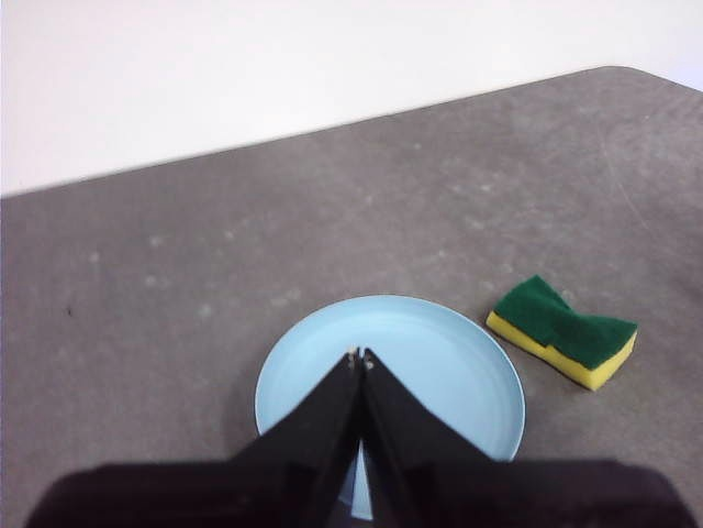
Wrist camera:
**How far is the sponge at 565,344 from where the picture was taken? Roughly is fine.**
41 centimetres

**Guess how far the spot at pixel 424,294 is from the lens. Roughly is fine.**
51 centimetres

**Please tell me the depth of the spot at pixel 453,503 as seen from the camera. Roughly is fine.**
5 centimetres

